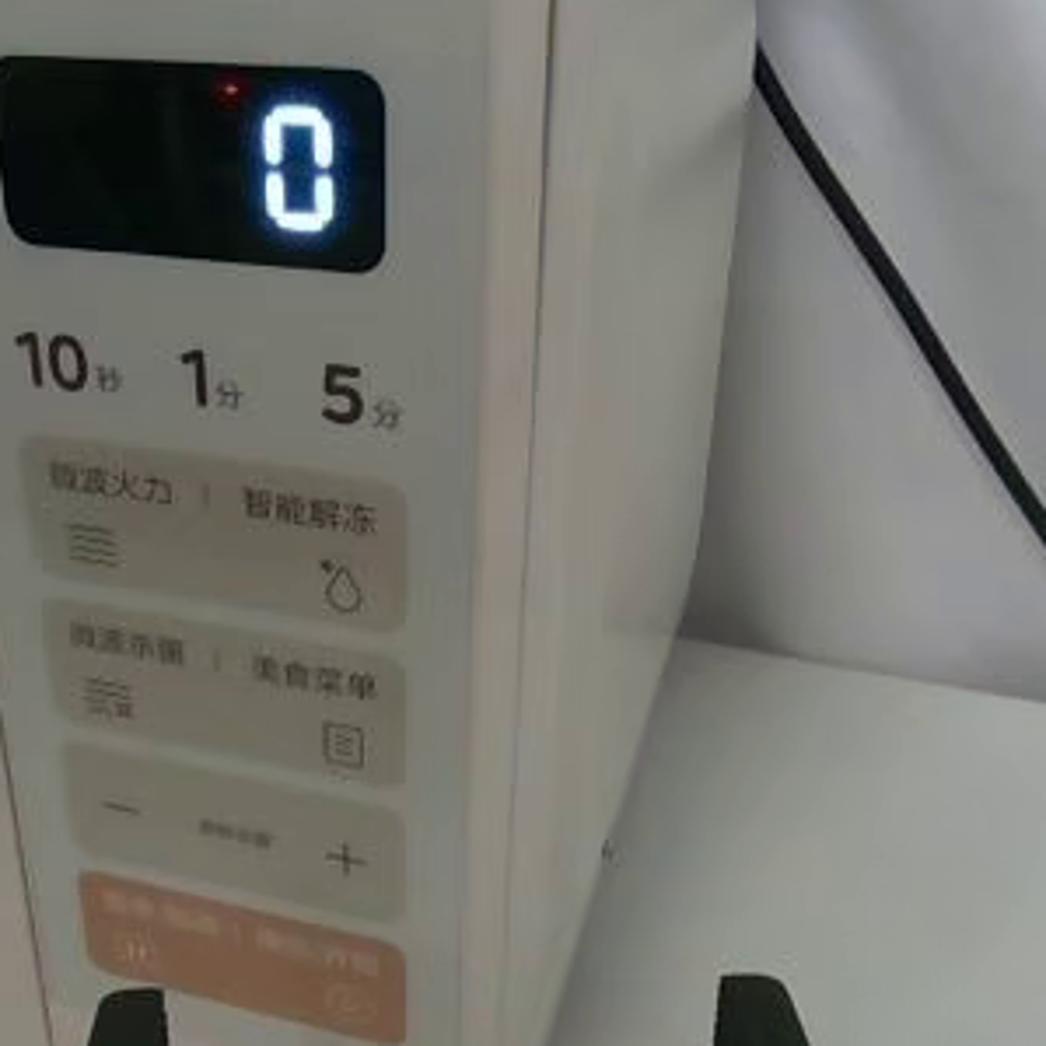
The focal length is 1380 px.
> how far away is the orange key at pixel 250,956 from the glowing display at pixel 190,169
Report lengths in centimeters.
My estimate is 13.0 centimeters.
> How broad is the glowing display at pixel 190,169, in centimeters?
Around 2.3 centimeters, I'd say.
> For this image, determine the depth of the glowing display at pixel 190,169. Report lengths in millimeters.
Maybe 172 millimeters.
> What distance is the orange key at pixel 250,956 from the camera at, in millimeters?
I'd say 232 millimeters.
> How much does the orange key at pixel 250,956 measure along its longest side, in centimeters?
My estimate is 5.9 centimeters.
